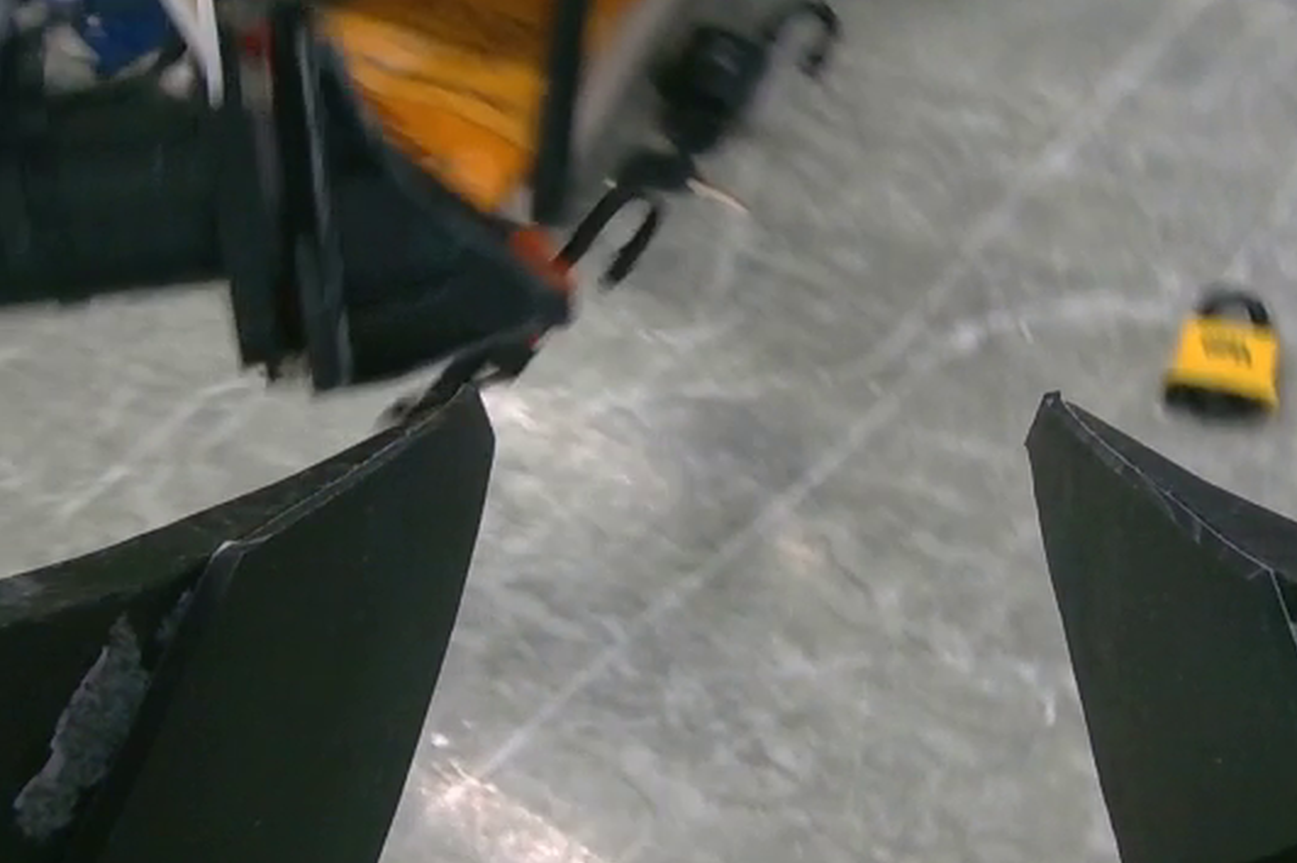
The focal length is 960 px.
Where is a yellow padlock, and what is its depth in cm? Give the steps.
Location: (1225, 359)
Edge pixels: (1222, 291), (1222, 418)
Size in the image = 418 − 291 = 127 px
Physical size ≈ 6.5 cm
Distance from the camera = focal length × physical size / size in the image = 960 × 6.5 / 127 = 49.1 cm
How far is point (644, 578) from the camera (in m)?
0.482
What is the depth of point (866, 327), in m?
0.518
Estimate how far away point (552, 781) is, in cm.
45.0
